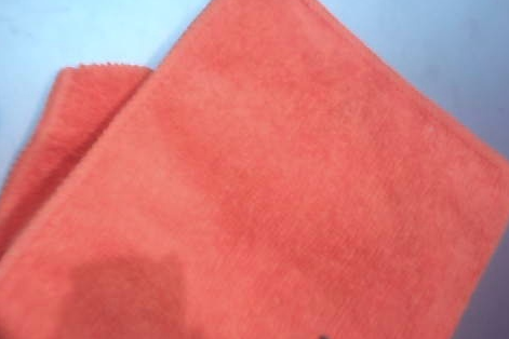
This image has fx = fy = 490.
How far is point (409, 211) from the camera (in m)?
0.188
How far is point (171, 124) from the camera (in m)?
0.169
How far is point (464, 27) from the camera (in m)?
0.231
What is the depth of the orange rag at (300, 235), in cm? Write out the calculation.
True size ≈ 17.2 cm
Opposite edges: (46, 109), (460, 314)
Size in pixels = sqrt((460 - 46)^2 + (314 - 109)^2) = 462 px
Distance from the camera = focal length * true size / size in pixels = 490 * 17.2 / 462 = 18.2 cm
